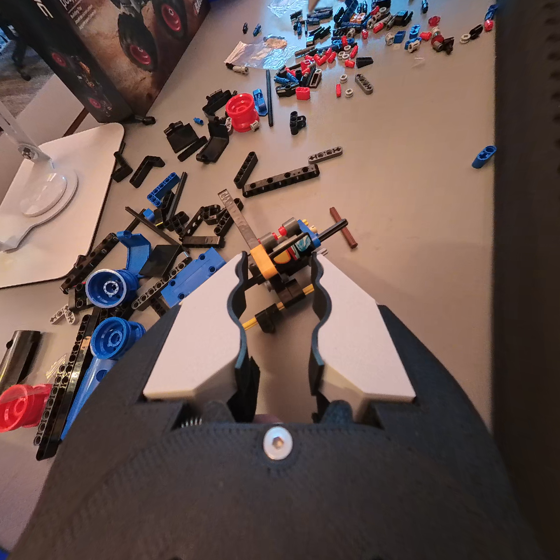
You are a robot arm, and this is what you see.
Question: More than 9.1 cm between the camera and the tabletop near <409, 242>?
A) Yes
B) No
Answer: A

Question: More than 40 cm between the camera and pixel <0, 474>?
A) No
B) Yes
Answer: A

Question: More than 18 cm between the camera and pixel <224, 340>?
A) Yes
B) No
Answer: B

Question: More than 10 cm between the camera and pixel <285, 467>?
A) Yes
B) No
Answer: B

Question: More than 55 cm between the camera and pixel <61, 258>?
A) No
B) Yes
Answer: A

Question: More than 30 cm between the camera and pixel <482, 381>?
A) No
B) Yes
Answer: A

